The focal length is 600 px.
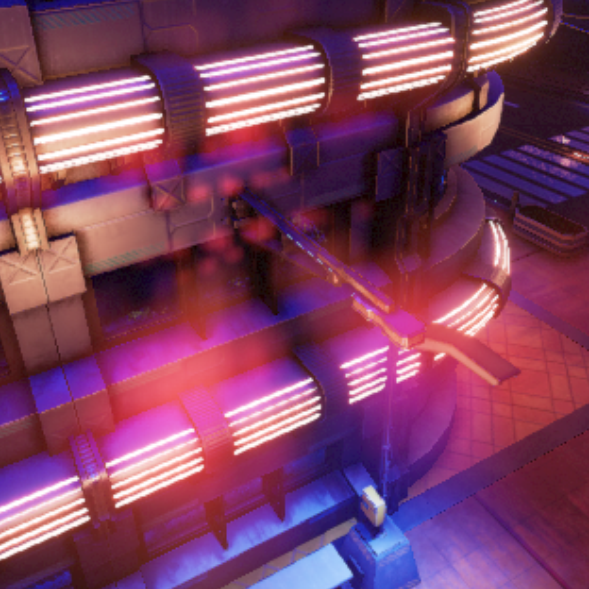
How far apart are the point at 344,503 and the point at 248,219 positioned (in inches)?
273

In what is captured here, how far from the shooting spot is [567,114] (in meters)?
31.8

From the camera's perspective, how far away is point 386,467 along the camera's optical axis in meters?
10.3

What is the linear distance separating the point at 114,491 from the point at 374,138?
5638mm

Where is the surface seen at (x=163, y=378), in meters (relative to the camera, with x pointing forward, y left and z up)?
(8.31, 1.82, -1.10)

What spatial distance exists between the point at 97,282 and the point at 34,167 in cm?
296

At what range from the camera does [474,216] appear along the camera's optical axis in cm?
1144

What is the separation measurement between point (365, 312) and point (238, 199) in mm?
2592

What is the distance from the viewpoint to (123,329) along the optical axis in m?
8.34

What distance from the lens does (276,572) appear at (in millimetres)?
10997

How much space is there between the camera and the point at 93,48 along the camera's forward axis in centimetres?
558

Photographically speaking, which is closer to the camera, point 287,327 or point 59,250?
point 59,250

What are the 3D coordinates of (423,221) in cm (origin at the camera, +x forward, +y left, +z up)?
(1063, -216, 132)

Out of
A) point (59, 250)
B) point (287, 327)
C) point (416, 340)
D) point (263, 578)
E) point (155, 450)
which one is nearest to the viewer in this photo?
point (416, 340)

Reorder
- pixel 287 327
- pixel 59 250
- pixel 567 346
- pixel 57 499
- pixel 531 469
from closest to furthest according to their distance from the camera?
pixel 59 250, pixel 57 499, pixel 287 327, pixel 531 469, pixel 567 346

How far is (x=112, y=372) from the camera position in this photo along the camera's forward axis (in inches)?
315

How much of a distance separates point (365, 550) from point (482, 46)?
8313 millimetres

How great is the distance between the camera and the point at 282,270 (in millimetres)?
9445

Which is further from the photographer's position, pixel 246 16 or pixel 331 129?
pixel 331 129

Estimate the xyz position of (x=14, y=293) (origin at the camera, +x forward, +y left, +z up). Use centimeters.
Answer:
(635, 308, 2)

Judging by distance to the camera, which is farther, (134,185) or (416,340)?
(134,185)

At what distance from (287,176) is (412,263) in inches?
108

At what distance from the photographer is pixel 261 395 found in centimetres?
872
